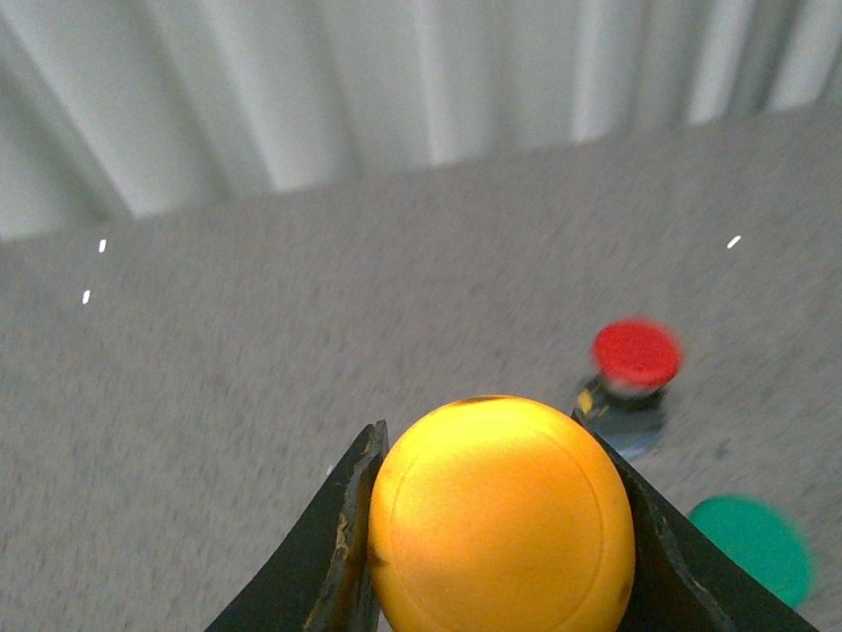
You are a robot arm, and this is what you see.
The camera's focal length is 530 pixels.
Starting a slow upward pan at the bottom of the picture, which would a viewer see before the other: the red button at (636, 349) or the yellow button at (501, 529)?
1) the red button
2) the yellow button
2) the yellow button
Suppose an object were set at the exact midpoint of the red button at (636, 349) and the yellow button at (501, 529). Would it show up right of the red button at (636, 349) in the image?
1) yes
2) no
2) no
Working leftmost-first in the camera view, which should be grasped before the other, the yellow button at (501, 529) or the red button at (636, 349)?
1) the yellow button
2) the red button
1) the yellow button
